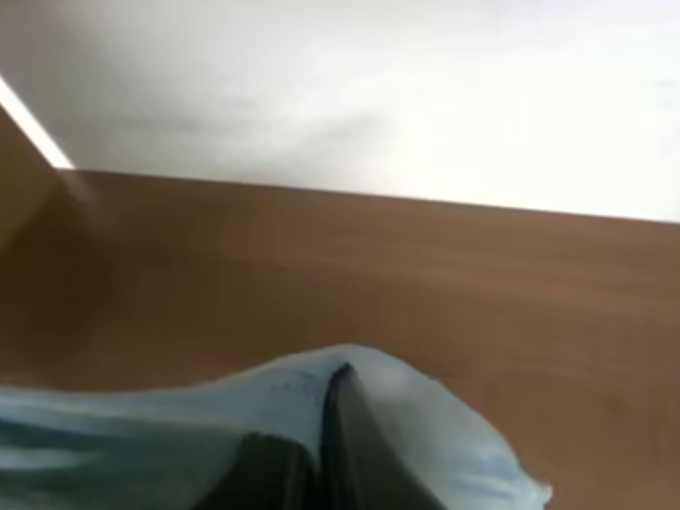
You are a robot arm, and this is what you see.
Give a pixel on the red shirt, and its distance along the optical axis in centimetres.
I don't see any red shirt in this image.
